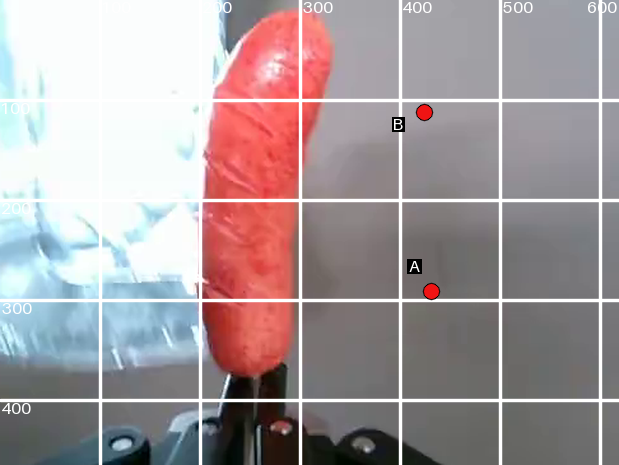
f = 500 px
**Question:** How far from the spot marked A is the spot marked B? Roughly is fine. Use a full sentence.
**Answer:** Measured in 3D, the distance from the spot marked B to the spot marked A is 4 inches.

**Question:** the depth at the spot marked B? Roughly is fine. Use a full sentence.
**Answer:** From the viewpoint of this photo, the spot marked B is 10 inches away.

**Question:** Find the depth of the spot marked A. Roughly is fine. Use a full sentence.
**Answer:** The spot marked A appears at a camera distance of 11 inches.

